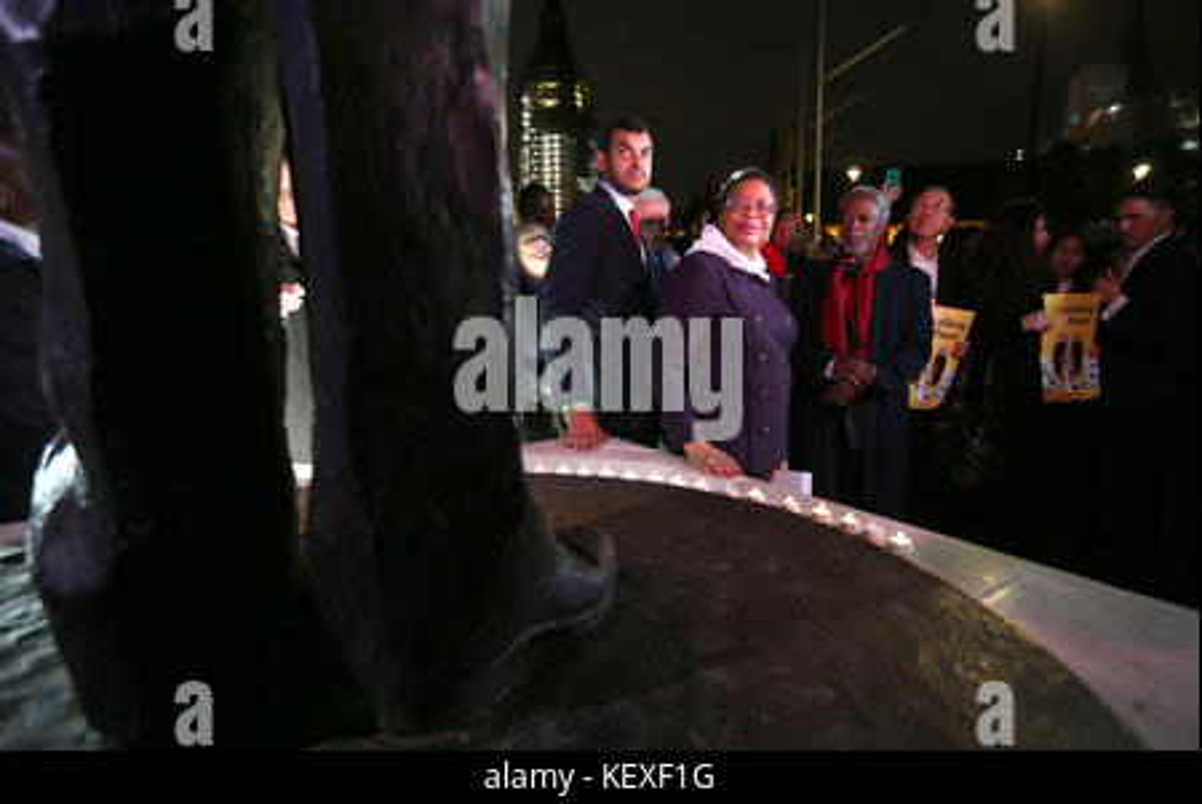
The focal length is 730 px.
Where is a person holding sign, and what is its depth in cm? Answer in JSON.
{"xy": [1008, 375], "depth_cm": 270.0}
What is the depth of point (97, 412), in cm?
99.5
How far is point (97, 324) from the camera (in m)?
0.980
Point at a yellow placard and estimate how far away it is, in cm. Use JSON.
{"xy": [1069, 348], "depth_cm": 264.4}
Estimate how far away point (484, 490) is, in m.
1.075
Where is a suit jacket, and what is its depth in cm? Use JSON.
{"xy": [877, 404], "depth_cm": 242.2}
